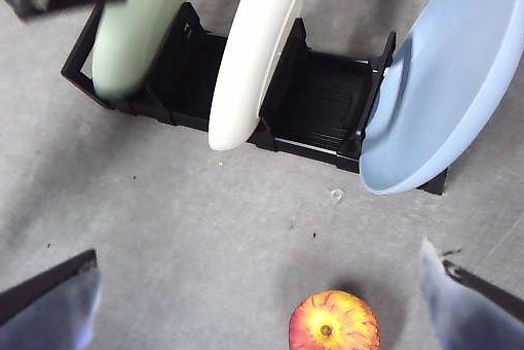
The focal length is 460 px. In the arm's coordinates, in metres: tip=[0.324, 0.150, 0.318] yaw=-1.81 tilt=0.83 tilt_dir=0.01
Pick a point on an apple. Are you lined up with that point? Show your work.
Apple: at (335, 337)
Going straight down, the gripper lands at: (344, 338)
Error right in the image ≈ -0.007 m
Error up in the image ≈ 0.001 m
Image right, in the arm's axes = (cos(yaw), sin(yaw)) = (cos(-1.81), sin(-1.81)) = (-0.237, -0.972)
Image up, in the arm's axes = (-sin(yaw), cos(yaw)) = (0.972, -0.237)
Move = error right * image right + error up * image up = -0.007 * (-0.237, -0.972) + 0.001 * (0.972, -0.237) = (0.003, 0.007) m
New position = tip + move = (0.324, 0.150) + (0.003, 0.007) = (0.327, 0.157) m
Length of the move = sqrt(0.003^2 + 0.007^2) = 0.008 m
Lined up (within 0.02 m)? 0.008 < 0.02, so yes
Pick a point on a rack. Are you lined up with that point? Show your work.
Rack: at (308, 103)
Going straight down, the gripper lands at: (344, 338)
Error right in the image ≈ -0.026 m
Error up in the image ≈ 0.236 m
Image right, in the arm's axes = (cos(yaw), sin(yaw)) = (cos(-1.81), sin(-1.81)) = (-0.237, -0.972)
Image up, in the arm's axes = (-sin(yaw), cos(yaw)) = (0.972, -0.237)
Move = error right * image right + error up * image up = -0.026 * (-0.237, -0.972) + 0.236 * (0.972, -0.237) = (0.236, -0.031) m
New position = tip + move = (0.324, 0.150) + (0.236, -0.031) = (0.560, 0.119) m
Length of the move = sqrt(0.236^2 + (-0.031)^2) = 0.238 m
Lined up (within 0.02 m)? 0.238 >= 0.02, so no
